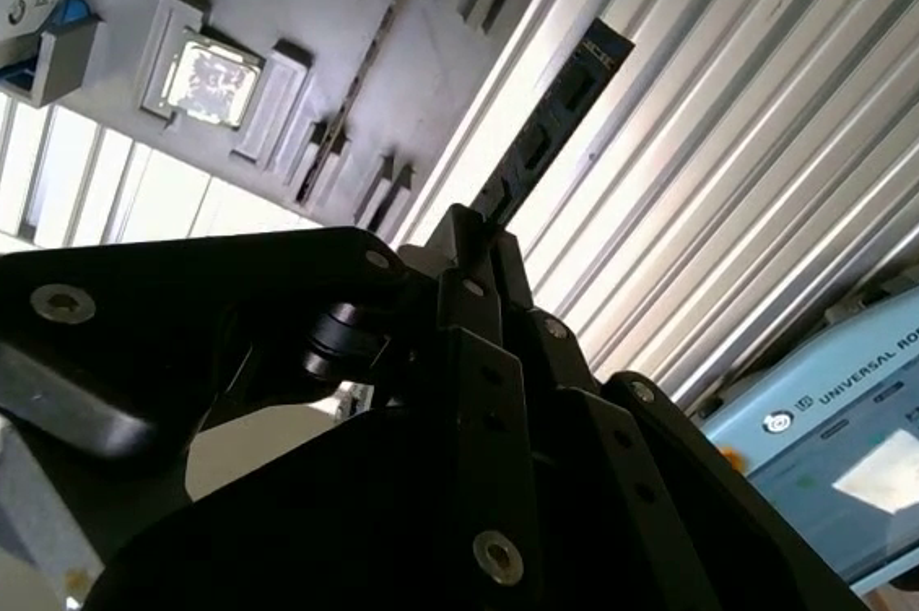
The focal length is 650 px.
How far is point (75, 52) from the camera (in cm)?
26.7
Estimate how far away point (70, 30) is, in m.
0.26
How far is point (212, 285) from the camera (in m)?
0.09
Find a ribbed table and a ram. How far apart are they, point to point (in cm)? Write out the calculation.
Ribbed table: pixel (771, 129), depth: about 31.2 cm
Ram: pixel (552, 129), depth: about 13.4 cm
Difference in the image plane: about 14.4 cm
Depth difference = 31.2 - 13.4 = 17.8 cm
Total distance = sqrt(difference in the image plane^2 + depth difference^2) = sqrt(14.4^2 + 17.8^2) = 22.9 cm
